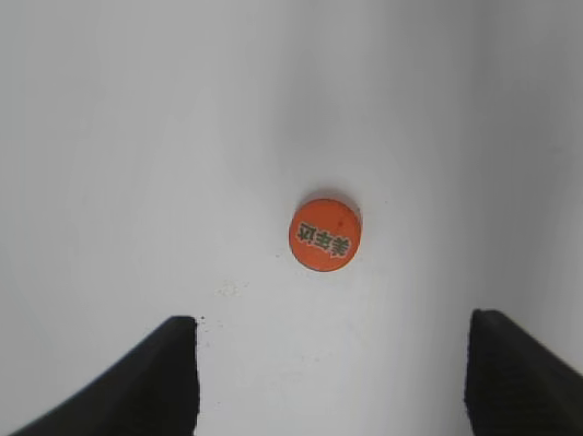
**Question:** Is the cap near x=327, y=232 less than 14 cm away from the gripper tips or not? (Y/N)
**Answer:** Y.

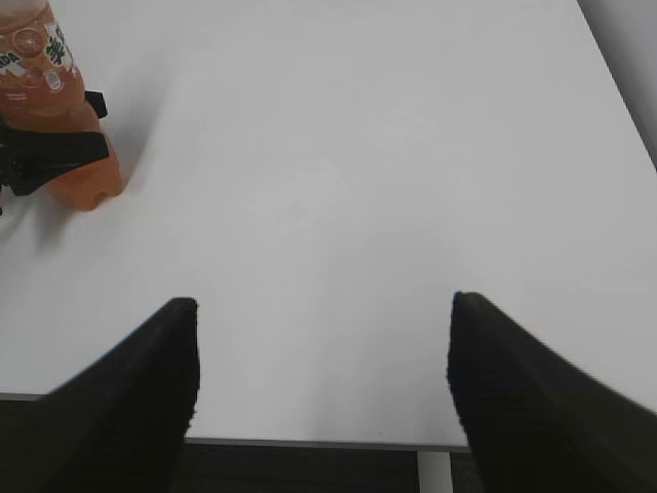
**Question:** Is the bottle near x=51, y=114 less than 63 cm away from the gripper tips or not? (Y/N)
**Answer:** Y.

